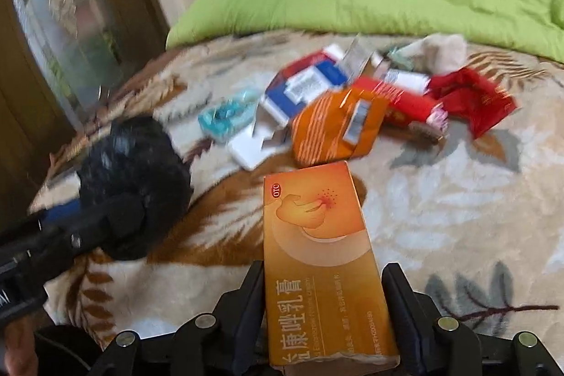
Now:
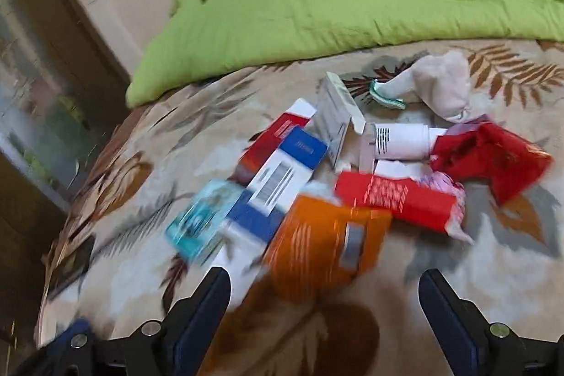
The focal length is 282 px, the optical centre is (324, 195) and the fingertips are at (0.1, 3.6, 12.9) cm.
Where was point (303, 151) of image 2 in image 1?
[330, 74]
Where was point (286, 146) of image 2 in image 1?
[317, 67]
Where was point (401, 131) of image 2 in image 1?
[406, 76]
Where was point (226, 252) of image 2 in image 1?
[252, 130]
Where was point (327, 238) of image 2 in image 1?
[341, 107]
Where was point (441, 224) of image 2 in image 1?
[424, 115]
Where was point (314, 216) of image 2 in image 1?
[334, 97]
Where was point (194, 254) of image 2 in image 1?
[222, 132]
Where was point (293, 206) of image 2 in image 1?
[317, 97]
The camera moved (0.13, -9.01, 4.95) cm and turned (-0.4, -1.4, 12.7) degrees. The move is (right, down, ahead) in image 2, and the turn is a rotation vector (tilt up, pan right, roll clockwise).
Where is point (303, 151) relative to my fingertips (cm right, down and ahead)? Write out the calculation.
In image 1: (330, 74)
Lens distortion: too large to triangulate
Estimated depth ≈ 22.2 cm
Right of the camera = (x - centre x) · depth / focal length = (303 - 324) · 22.2 / 282 = -1.7 cm
Down from the camera = (y - centre y) · depth / focal length = (151 - 195) · 22.2 / 282 = -3.5 cm
From the fingertips = (right, down, depth) - fingertips = (-1.7, -3.5, 22.2) - (0.1, 3.6, 12.9) = (-1.8, -7.1, 9.3) cm
Between the fingers? no
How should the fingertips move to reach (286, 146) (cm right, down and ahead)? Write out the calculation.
In image 1: (317, 67)
Lens distortion: too large to triangulate
Estimated depth ≈ 21.9 cm
Right of the camera = (x - centre x) · depth / focal length = (286 - 324) · 21.9 / 282 = -3.0 cm
Down from the camera = (y - centre y) · depth / focal length = (146 - 195) · 21.9 / 282 = -3.8 cm
From the fingertips = (right, down, depth) - fingertips = (-3.0, -3.8, 21.9) - (0.1, 3.6, 12.9) = (-3.1, -7.4, 9.0) cm
Between the fingers? no
